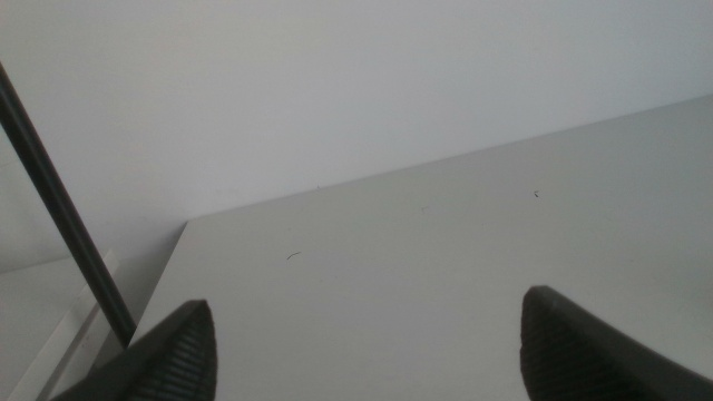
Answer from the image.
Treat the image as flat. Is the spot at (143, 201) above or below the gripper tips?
In the image, the spot at (143, 201) is above the gripper tips.
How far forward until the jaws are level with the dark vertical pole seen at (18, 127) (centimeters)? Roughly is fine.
About 28cm along the axis.
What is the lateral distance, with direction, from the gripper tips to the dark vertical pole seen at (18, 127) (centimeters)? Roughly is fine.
Maybe 26cm to the left.
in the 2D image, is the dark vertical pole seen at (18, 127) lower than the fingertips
No.
